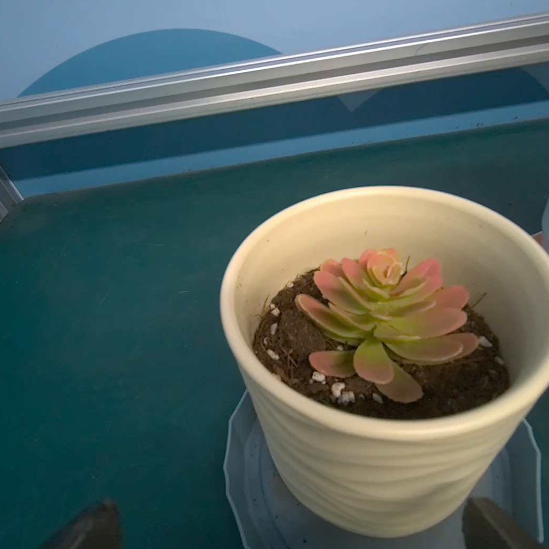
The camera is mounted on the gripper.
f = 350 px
hand-frame displacement to the pink-tipped succulent at x=387, y=320:
right: 3.4 cm; up: 2.2 cm; forward: 5.0 cm
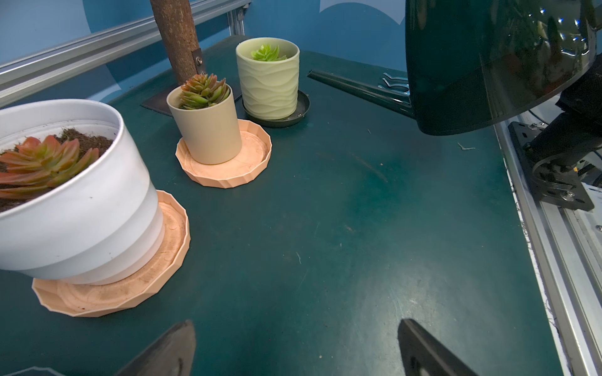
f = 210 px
hand-frame displacement to the pale green pot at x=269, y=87:
left: 4.6 cm; up: 8.6 cm; forward: 32.1 cm
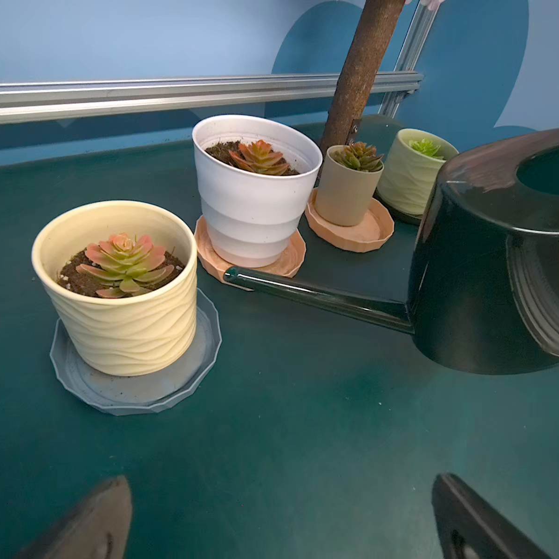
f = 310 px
hand-frame displacement to the white pot at x=252, y=217:
left: 3.0 cm; up: 1.5 cm; forward: 24.3 cm
